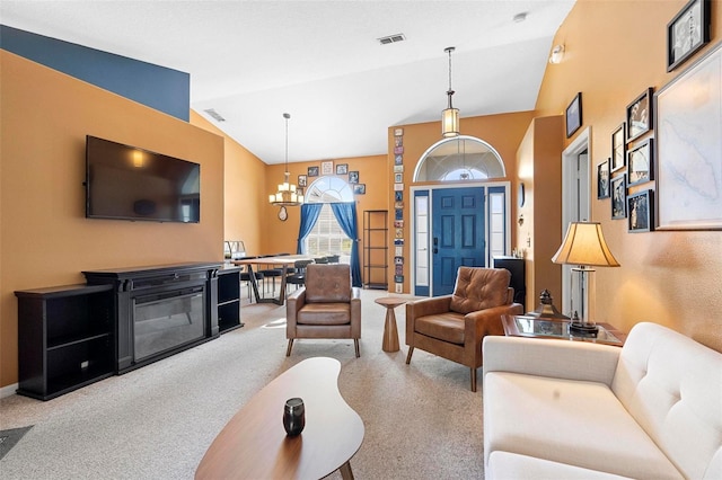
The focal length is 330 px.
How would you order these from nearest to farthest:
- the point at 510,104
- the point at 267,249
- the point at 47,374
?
the point at 47,374
the point at 510,104
the point at 267,249

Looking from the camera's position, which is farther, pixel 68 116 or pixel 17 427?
pixel 68 116

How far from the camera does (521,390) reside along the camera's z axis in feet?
5.11

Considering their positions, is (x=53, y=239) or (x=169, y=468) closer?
(x=169, y=468)

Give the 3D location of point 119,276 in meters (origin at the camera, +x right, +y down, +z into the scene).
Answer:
(-2.00, 0.30, 2.73)

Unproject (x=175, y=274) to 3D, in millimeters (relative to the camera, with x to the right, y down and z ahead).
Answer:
(-1811, 336, 3219)

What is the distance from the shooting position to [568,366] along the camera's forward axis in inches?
66.8

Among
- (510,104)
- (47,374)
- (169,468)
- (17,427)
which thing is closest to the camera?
(169,468)

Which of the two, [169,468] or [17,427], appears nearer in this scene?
[169,468]

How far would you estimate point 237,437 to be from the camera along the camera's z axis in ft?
4.29

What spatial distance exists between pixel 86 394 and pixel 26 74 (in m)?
2.44

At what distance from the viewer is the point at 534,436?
122 centimetres

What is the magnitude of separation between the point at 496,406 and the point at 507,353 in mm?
422

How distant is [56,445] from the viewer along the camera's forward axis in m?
1.83

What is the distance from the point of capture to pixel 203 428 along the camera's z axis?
1994mm

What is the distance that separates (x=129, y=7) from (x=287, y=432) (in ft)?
11.7

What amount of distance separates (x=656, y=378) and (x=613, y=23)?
254cm

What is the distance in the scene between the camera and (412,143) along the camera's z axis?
6.39 m

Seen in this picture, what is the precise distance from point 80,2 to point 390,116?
15.0 ft

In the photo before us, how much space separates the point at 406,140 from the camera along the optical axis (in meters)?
6.43

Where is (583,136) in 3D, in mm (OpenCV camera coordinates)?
(2084, -966, 3086)

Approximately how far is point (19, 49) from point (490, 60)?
5.23 metres

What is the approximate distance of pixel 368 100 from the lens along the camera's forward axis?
18.9 ft
